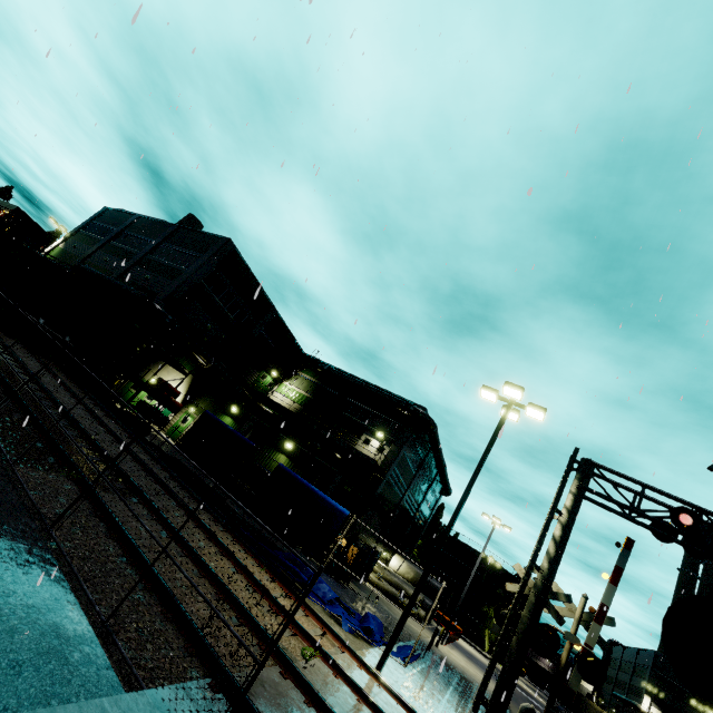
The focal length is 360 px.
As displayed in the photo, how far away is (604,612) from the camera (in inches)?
432

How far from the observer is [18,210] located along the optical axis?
5344 centimetres

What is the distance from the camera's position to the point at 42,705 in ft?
10.8

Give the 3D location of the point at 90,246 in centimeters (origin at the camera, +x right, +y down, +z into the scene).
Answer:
(-2758, -1139, 3700)

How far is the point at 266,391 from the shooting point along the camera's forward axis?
3550cm

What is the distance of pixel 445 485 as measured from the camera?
44750 mm

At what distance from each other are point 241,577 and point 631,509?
11.6m

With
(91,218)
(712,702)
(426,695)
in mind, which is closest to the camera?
(712,702)

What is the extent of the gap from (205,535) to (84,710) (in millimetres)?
8045

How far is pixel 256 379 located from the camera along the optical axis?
37.2 metres

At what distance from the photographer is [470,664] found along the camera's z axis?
27.3 meters

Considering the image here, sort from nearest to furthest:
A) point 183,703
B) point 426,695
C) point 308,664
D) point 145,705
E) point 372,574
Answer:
point 145,705, point 183,703, point 308,664, point 426,695, point 372,574

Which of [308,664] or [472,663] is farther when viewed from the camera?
[472,663]

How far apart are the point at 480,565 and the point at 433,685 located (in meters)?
55.9

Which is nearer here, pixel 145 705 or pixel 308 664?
pixel 145 705

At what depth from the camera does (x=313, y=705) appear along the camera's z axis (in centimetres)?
604

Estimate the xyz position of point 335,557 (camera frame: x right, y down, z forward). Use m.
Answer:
(-1.23, 11.98, 21.23)

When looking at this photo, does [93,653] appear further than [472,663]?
No

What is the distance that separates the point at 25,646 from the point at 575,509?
13.1 meters

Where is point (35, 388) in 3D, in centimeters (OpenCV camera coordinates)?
(-1163, 115, 1290)

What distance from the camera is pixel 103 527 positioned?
672 cm

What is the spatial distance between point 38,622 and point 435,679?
52.0 feet

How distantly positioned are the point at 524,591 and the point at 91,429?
15.8 m
